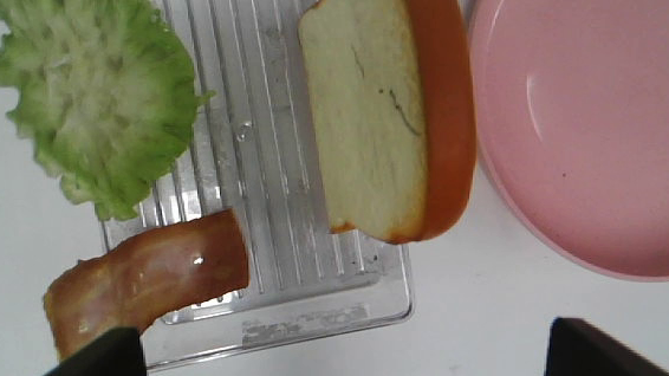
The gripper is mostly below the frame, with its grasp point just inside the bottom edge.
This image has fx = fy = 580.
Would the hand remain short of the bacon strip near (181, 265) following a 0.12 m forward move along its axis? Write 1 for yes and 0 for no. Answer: 1
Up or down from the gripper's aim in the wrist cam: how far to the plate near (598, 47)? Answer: up by 0.042 m
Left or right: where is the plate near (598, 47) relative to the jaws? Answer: right
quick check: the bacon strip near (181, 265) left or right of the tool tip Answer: left
